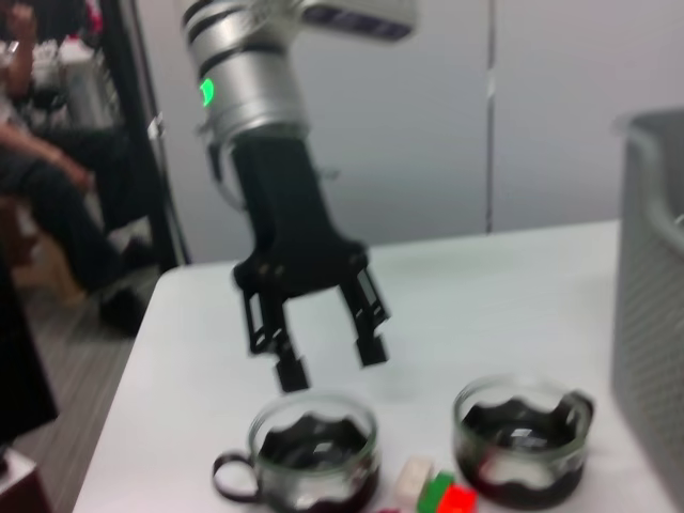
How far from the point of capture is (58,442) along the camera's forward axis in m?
1.573

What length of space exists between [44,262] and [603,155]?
193.5 cm

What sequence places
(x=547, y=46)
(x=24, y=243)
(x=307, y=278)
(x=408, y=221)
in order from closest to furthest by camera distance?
1. (x=307, y=278)
2. (x=547, y=46)
3. (x=408, y=221)
4. (x=24, y=243)

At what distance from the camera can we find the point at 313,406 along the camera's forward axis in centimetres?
41.7

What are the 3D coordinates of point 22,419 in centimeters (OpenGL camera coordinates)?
(-32.5, -15.9, -65.2)

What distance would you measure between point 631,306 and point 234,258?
0.609 meters

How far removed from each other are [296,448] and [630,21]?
0.598m

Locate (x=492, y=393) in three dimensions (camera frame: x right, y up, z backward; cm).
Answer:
(9.0, -8.4, -40.9)

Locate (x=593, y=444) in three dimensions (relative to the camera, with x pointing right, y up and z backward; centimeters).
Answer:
(15.6, -11.7, -41.6)

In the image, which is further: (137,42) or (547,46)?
(137,42)

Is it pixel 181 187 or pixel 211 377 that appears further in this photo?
pixel 181 187

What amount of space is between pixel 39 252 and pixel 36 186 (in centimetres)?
57.1

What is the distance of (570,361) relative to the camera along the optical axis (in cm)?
49.6

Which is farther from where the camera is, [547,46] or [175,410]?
[547,46]

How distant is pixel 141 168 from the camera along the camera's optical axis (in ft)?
3.407

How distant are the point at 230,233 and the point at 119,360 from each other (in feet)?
3.794

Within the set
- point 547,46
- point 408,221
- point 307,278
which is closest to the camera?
point 307,278

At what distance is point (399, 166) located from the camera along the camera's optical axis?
2.674ft

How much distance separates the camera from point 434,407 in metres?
0.460

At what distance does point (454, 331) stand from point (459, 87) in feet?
1.139

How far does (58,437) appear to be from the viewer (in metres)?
1.594

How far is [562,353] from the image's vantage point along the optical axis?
0.507 metres

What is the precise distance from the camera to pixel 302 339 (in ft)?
1.827
